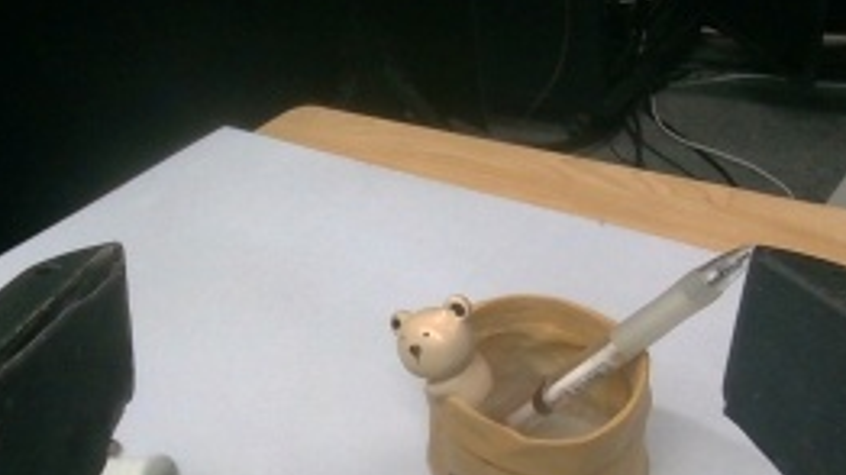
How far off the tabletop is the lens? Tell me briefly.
The camera is at 263 millimetres.

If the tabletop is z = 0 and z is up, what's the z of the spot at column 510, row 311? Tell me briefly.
Its height is 73 millimetres.

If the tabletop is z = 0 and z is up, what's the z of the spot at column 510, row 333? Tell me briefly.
Its height is 63 millimetres.

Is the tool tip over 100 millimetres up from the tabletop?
yes

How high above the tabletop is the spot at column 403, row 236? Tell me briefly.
It's 0 millimetres up.

